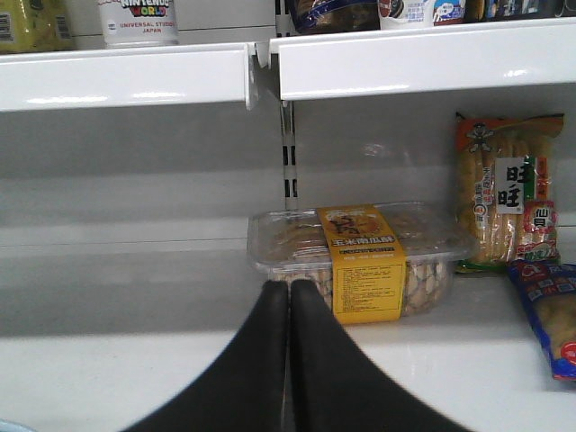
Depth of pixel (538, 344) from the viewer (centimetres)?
approx. 43.9 cm
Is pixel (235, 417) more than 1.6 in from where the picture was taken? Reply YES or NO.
YES
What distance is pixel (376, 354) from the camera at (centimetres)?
approx. 44.2 cm
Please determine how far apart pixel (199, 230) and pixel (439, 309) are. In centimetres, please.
approx. 36.2 cm
